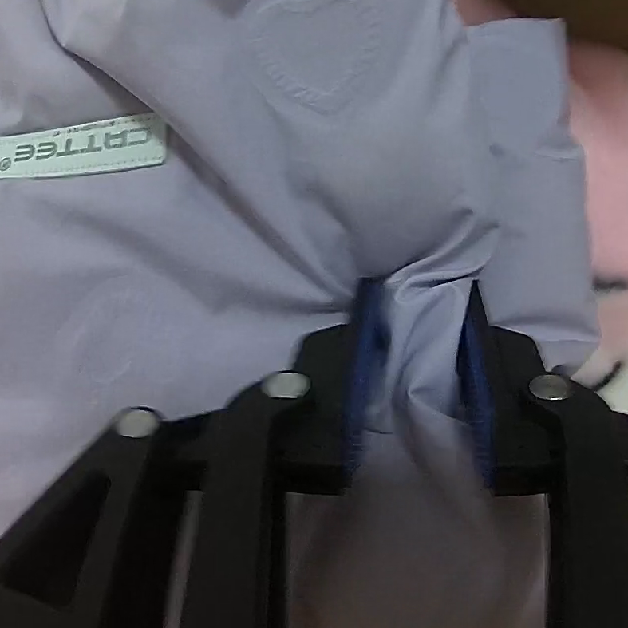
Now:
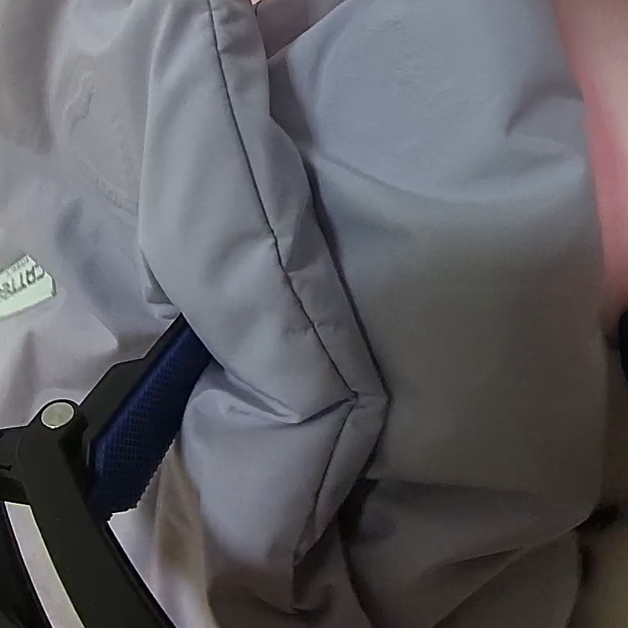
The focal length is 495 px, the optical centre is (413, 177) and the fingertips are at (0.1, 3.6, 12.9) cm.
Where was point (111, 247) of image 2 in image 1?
[264, 135]
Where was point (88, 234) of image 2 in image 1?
[245, 116]
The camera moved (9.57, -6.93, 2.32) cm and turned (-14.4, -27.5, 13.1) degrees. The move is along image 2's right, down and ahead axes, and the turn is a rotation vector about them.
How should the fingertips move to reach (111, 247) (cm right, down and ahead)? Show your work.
In image 1: (264, 135)
Lens distortion: too large to triangulate
Depth by eye: about 11.8 cm
Right of the camera: about -8.4 cm
Down from the camera: about 1.9 cm
Offset = (right, down, depth) - fingertips = (-8.4, 1.9, 11.8) - (0.1, 3.6, 12.9) = (-8.5, -1.7, -1.1) cm
Between the fingers? no
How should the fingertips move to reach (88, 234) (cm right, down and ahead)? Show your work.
In image 1: (245, 116)
Lens distortion: too large to triangulate
Depth by eye: about 11.8 cm
Right of the camera: about -9.2 cm
Down from the camera: about 1.6 cm
Offset = (right, down, depth) - fingertips = (-9.2, 1.6, 11.8) - (0.1, 3.6, 12.9) = (-9.3, -2.0, -1.1) cm
Between the fingers? no
